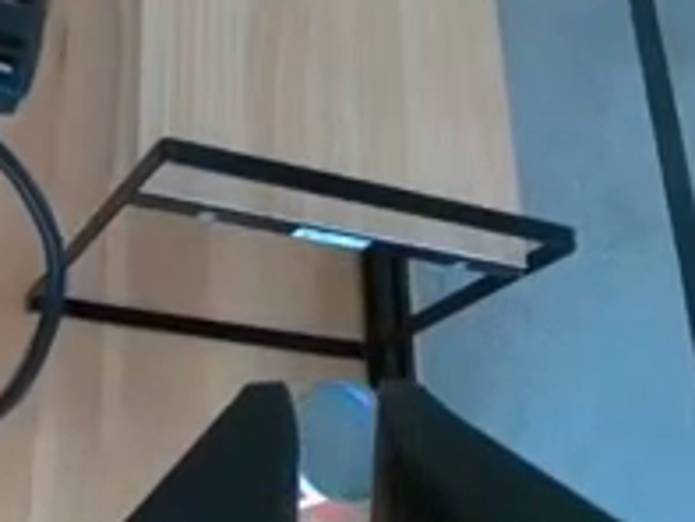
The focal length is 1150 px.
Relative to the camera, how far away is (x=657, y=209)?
223.7 cm

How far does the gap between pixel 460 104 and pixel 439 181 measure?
49 mm

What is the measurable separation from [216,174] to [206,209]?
0.021 meters

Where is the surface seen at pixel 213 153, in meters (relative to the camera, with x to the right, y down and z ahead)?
(-0.054, -0.042, 0.440)

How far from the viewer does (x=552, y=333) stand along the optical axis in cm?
197.1

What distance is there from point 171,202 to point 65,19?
230 millimetres

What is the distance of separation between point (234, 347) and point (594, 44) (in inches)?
72.54

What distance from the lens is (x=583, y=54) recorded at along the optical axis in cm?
229.0

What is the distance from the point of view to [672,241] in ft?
7.310

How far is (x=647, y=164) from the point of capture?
2.272 meters

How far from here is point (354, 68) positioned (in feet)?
1.763

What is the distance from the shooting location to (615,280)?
2103mm

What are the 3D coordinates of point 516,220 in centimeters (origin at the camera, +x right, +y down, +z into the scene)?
(7.3, -1.8, 51.8)

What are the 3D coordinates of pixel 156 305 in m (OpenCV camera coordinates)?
(-0.104, 0.023, 0.606)

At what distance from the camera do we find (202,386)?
604 millimetres

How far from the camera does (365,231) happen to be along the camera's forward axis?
496 mm

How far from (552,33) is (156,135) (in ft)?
6.219
